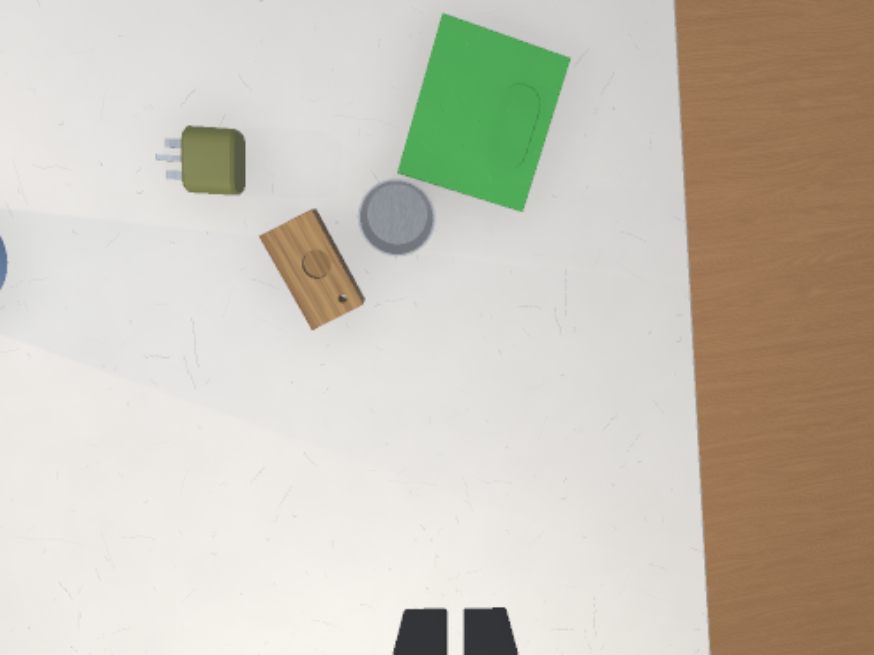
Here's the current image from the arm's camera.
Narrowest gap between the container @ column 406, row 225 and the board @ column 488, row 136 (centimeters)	0.5
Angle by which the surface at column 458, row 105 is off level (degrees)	0
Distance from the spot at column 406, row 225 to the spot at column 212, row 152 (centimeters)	14.3
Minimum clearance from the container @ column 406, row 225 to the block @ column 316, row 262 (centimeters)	2.8
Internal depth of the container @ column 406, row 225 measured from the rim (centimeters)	8.2
